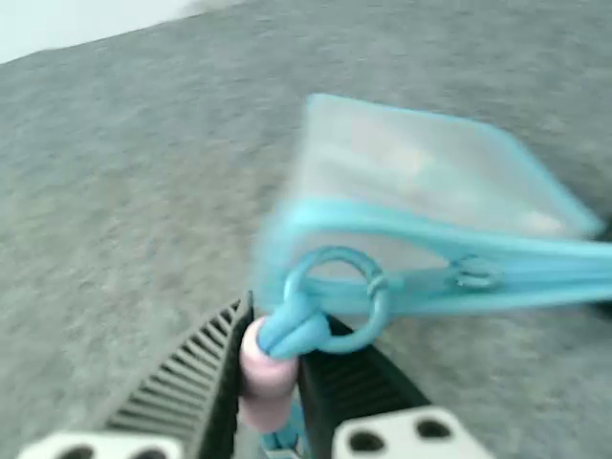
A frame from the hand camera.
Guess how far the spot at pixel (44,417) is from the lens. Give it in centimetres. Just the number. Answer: 21.0
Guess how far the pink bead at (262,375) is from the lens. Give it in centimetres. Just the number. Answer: 10.2
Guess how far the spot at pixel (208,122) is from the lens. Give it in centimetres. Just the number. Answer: 32.4
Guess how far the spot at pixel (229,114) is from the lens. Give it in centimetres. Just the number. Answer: 32.7
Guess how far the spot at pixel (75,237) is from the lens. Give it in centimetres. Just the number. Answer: 27.4
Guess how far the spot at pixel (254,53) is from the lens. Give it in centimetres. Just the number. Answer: 37.0
